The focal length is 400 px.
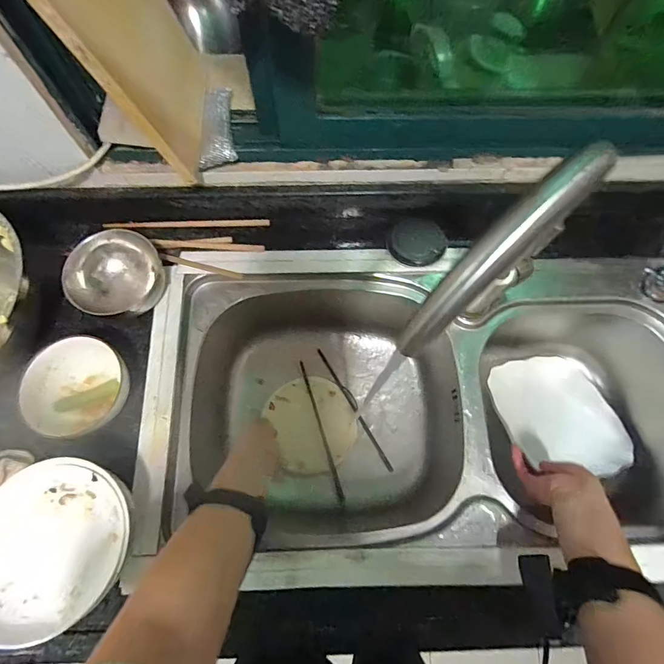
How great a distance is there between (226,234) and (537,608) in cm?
56.8

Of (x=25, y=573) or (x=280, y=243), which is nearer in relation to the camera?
(x=25, y=573)

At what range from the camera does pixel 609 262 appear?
1.879 ft

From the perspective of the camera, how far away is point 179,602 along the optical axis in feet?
0.918

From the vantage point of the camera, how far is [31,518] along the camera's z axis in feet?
1.313

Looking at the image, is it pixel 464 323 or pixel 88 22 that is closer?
pixel 88 22

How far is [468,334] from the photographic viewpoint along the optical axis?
0.568 metres

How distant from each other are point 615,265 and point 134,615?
0.672 m

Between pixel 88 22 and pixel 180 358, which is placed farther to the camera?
pixel 180 358

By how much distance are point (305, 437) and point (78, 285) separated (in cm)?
39.4

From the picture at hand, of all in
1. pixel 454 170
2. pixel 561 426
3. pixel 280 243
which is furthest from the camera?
pixel 561 426

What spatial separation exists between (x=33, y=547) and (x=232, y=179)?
1.513 feet

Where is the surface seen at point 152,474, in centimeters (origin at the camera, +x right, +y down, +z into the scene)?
(-21.2, 16.8, 47.1)

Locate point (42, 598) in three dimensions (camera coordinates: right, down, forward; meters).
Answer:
(-0.272, 0.251, 0.376)

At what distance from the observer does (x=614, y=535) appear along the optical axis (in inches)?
15.54

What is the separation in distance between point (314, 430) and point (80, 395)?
1.123ft

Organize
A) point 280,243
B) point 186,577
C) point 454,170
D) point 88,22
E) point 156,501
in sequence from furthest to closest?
point 280,243, point 454,170, point 156,501, point 88,22, point 186,577

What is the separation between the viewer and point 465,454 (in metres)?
0.504

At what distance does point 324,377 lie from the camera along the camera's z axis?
69.2cm

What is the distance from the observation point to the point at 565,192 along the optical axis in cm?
21.9

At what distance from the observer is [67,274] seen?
1.599ft

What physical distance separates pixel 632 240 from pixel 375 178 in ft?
1.462

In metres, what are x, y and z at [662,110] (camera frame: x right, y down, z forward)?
(0.401, -0.269, 0.485)
